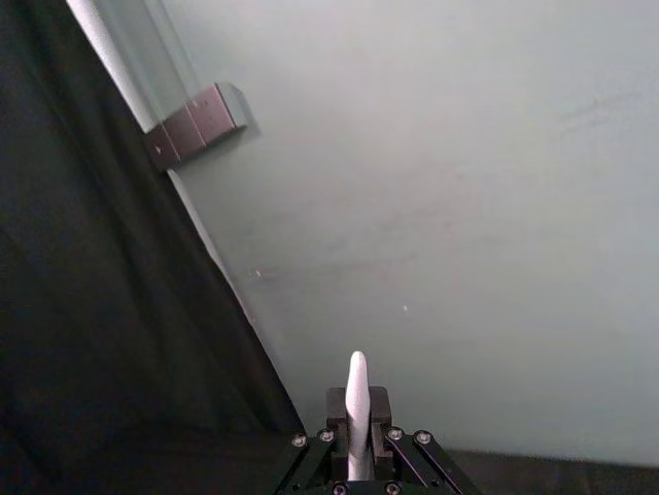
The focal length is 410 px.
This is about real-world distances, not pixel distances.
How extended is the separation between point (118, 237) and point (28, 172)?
20.7cm

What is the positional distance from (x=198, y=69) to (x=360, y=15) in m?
0.357

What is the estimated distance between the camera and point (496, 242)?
2.166 feet

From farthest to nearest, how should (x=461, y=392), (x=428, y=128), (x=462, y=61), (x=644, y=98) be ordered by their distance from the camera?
(x=461, y=392) > (x=428, y=128) > (x=462, y=61) > (x=644, y=98)

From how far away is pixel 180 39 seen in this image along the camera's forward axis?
0.791 metres

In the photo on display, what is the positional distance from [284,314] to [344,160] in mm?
409

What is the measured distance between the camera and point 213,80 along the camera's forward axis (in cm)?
79.1

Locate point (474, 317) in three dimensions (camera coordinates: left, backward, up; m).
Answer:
(-0.262, -0.731, -0.125)

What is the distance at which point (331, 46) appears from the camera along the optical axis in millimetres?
661

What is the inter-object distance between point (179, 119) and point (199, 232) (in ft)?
0.885

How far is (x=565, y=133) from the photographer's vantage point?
0.558 metres

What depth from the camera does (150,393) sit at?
923 mm

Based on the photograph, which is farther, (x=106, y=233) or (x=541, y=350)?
(x=106, y=233)

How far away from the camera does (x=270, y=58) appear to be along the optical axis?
719 mm

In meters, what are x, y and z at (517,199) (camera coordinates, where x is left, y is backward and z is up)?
(-0.290, -0.621, 0.075)

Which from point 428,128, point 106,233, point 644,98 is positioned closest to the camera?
point 644,98

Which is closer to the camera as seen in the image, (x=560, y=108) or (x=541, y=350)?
(x=560, y=108)

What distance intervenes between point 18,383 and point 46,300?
159 millimetres

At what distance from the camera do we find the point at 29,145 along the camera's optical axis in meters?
0.803

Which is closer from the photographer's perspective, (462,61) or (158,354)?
(462,61)

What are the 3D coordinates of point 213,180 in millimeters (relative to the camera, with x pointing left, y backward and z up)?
(256, -899, 149)

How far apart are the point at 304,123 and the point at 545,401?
0.669m

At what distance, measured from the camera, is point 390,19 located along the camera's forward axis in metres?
0.603
